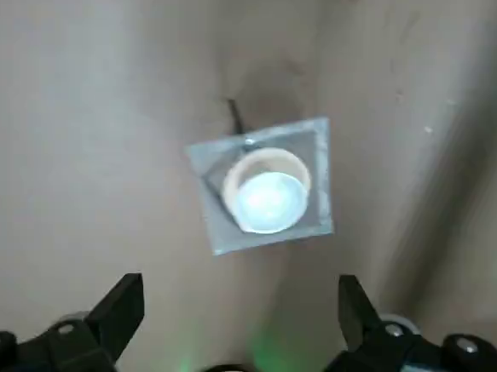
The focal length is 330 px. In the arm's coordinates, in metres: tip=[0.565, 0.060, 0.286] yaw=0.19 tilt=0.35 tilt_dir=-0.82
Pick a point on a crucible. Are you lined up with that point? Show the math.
Crucible: pixel (266, 191)
Going straight down, the gripper lands at: (220, 157)
Gap right in the image ≈ 0.040 m
Gap up in the image ≈ -0.032 m
Image right, in the arm's axes = (cos(yaw), sin(yaw)) = (cos(0.19), sin(0.19)) = (0.982, 0.189)
Image up, in the arm's axes = (-sin(yaw), cos(yaw)) = (-0.189, 0.982)
Move = gap right × image right + gap up × image up = 0.040 × (0.982, 0.189) + (-0.032) × (-0.189, 0.982) = (0.045, -0.024) m
New position = tip + move = (0.565, 0.060) + (0.045, -0.024) = (0.610, 0.036) m
Distance to move = √(0.045² + (-0.024)²) = 0.051 m
Lined up (within 0.02 m)? 0.051 ≥ 0.02, so no
